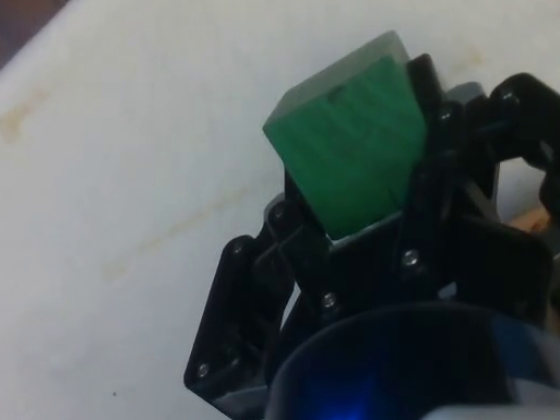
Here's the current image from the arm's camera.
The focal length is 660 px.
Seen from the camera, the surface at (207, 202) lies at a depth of 43.5 centimeters.
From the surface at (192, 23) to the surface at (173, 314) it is 21.0 centimeters.
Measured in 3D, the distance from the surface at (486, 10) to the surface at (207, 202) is 20.3 centimeters.
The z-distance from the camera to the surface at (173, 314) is 48.2 centimeters.
